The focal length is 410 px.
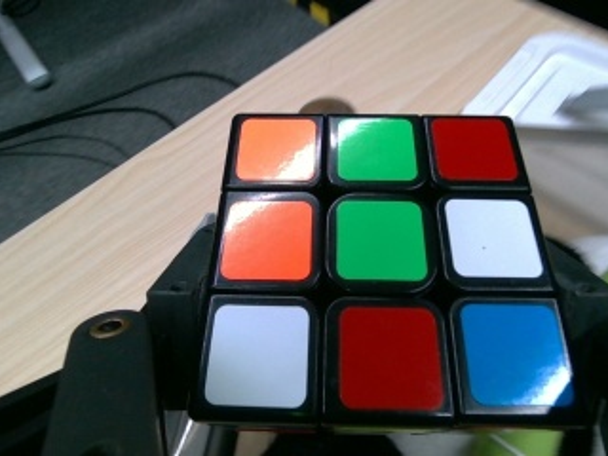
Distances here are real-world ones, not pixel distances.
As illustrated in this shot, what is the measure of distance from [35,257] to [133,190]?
8.1 cm

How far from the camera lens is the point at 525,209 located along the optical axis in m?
0.078

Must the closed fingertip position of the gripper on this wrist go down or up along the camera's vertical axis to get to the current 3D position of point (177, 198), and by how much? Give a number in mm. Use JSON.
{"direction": "up", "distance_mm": 30}

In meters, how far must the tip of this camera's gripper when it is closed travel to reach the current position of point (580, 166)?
0.256

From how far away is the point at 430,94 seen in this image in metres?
0.346

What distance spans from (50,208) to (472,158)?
1.287 meters

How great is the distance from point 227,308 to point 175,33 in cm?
166.1

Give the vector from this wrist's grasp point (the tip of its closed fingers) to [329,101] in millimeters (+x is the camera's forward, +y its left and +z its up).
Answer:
(241, -7, 116)

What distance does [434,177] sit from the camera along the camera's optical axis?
8.3 cm

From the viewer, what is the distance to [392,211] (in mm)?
79

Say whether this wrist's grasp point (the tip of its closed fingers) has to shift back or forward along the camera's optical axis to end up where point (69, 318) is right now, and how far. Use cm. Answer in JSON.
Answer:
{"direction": "forward", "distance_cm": 16.2}

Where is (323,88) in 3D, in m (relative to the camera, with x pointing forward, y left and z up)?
(0.362, -0.018, 0.123)

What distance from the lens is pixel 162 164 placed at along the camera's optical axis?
1.102 ft

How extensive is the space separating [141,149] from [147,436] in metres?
1.292

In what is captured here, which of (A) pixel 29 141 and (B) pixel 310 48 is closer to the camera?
(B) pixel 310 48

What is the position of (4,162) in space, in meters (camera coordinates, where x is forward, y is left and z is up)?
(1.251, 0.874, 0.192)

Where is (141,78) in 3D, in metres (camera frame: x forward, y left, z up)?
(1.393, 0.535, 0.494)

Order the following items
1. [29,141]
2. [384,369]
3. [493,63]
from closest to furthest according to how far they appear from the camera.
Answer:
[384,369]
[493,63]
[29,141]

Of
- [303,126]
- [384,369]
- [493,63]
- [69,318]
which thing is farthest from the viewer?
[493,63]

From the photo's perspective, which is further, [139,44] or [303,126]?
[139,44]

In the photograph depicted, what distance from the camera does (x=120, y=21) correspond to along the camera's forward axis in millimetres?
1574

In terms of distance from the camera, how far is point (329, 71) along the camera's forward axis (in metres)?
0.373

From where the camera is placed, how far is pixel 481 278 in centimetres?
7.2

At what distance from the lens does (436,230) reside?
0.077 metres

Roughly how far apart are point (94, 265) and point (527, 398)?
29.3 cm

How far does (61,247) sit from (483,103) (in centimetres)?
34.1

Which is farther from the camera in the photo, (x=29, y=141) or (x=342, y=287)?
(x=29, y=141)
